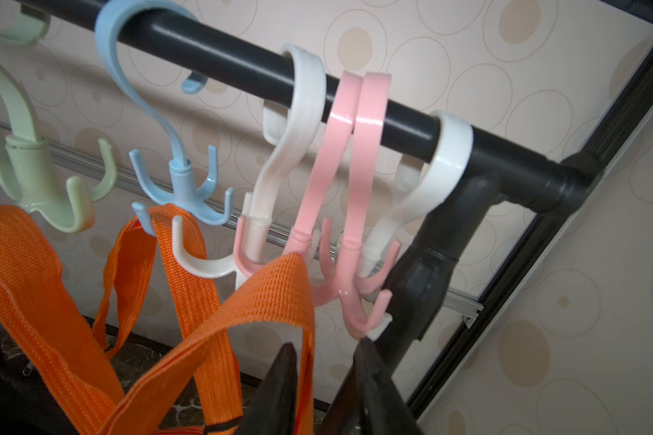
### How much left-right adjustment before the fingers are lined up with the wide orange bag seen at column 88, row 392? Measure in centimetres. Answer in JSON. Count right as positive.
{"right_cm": -15}

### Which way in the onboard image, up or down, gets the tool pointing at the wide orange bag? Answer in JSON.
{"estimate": "down"}

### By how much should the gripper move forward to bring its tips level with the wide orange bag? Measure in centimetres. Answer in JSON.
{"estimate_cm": 3}

